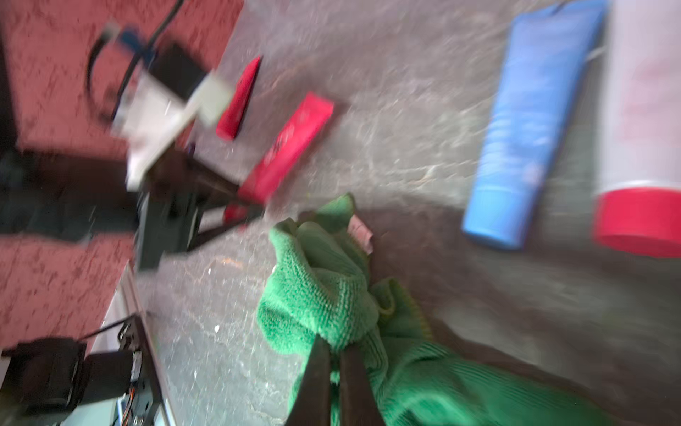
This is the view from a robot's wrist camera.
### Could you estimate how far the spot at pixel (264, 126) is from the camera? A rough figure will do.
14 inches

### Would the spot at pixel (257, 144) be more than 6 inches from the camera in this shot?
yep

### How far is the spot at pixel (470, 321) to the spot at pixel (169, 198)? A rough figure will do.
8 inches

